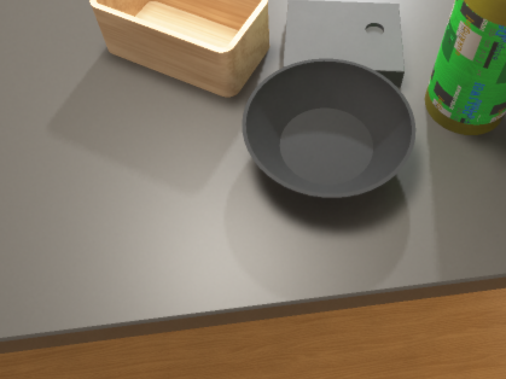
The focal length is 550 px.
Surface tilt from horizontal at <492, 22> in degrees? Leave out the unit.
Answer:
90
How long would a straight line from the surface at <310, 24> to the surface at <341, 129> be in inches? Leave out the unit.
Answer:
4.4
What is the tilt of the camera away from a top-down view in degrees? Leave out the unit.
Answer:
31
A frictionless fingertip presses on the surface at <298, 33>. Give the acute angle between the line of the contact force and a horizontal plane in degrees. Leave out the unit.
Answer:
90
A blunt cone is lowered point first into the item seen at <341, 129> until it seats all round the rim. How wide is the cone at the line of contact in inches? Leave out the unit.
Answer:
5.1
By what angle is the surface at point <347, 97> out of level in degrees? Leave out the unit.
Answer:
45
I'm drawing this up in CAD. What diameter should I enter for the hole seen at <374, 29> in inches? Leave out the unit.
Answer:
0.7
